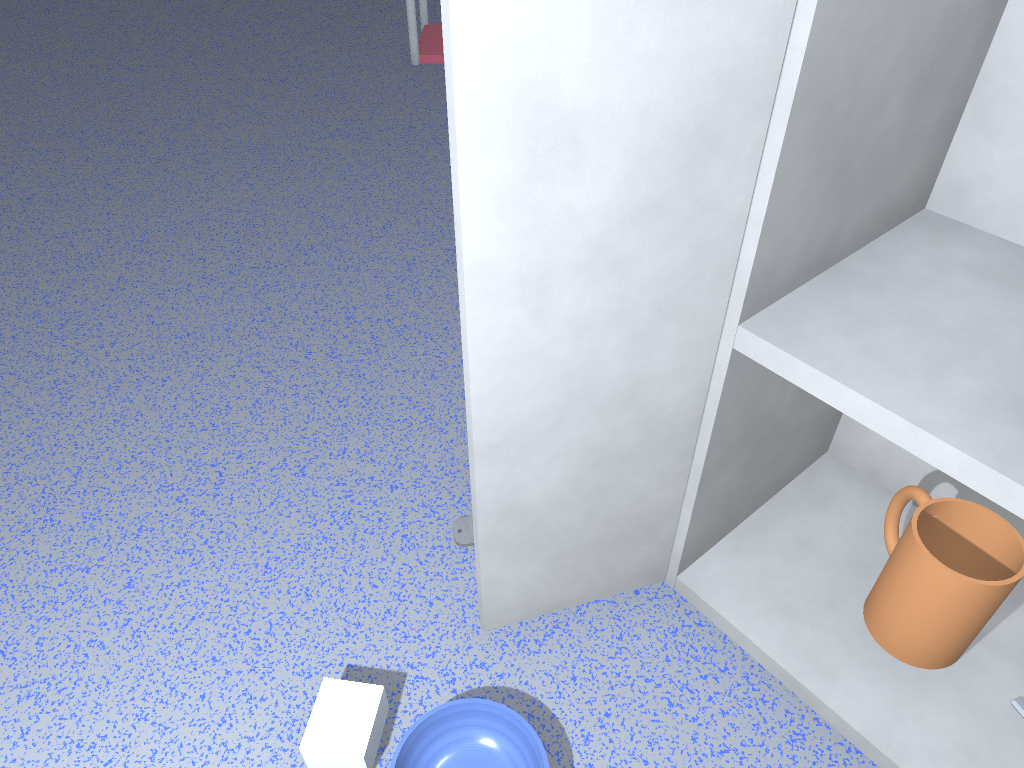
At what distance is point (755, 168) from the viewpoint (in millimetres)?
353

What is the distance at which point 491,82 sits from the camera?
11.38 inches

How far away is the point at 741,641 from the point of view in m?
0.537

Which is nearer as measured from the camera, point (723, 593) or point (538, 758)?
point (538, 758)

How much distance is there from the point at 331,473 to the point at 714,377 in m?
0.371

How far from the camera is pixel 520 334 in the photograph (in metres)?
0.375

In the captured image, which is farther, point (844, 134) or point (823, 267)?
point (823, 267)

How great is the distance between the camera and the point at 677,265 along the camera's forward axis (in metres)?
0.377

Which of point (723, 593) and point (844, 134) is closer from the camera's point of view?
point (844, 134)

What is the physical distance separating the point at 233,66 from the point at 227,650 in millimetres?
1275

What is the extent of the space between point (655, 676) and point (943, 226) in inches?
14.14

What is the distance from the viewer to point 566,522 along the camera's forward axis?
49.1 cm

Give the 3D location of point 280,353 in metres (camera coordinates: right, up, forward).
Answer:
(-0.246, 0.032, 0.795)

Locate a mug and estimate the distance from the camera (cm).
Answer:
(932, 595), 46.8 cm

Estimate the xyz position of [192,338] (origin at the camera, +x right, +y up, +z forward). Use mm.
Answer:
(-349, 50, 815)

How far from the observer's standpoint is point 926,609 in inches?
18.79

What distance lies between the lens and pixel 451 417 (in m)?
0.721

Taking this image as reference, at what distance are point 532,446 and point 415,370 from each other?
0.362 m
